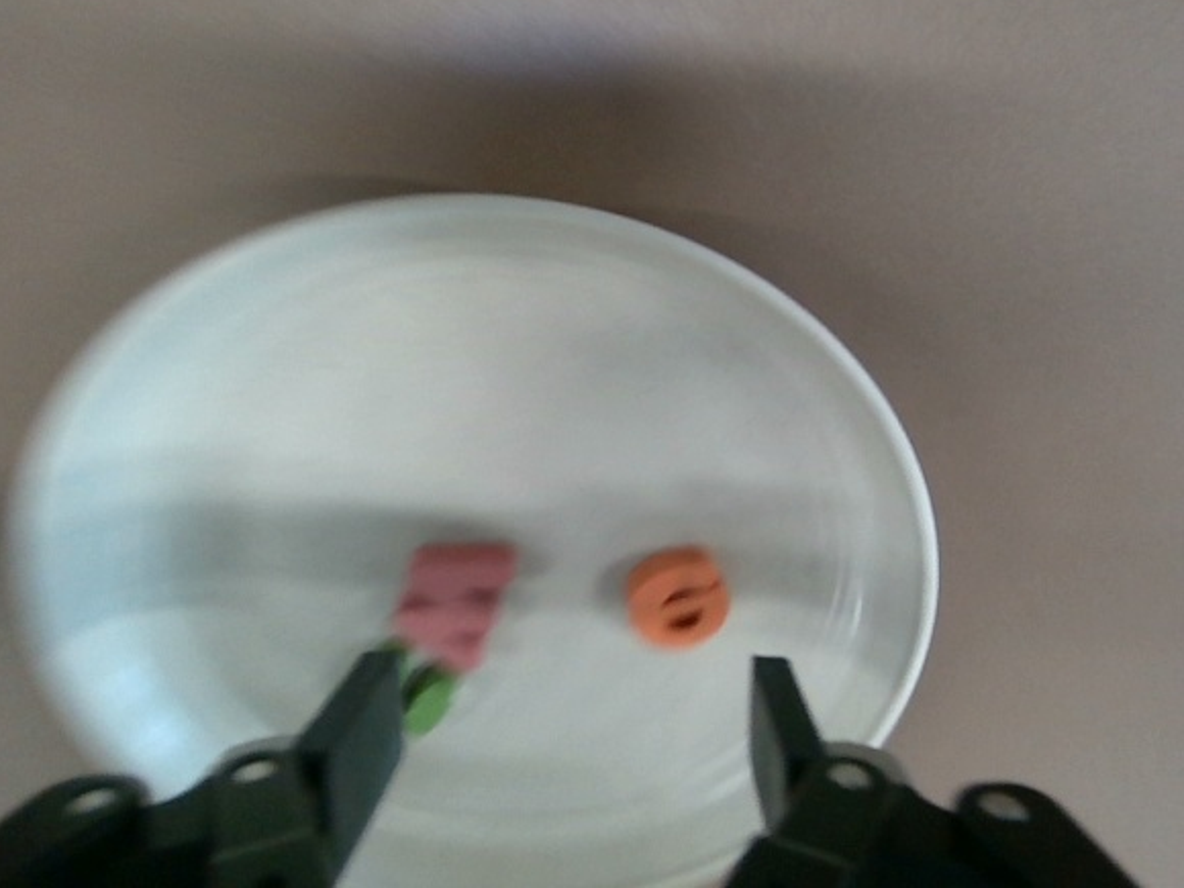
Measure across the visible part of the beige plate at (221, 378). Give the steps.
True size ~ 22.0 cm
Opposite edges: (9, 541), (935, 541)
Size in pixels = 935 - 9 = 926 px
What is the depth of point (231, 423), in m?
0.172
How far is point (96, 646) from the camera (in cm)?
18.0
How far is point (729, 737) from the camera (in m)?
0.212
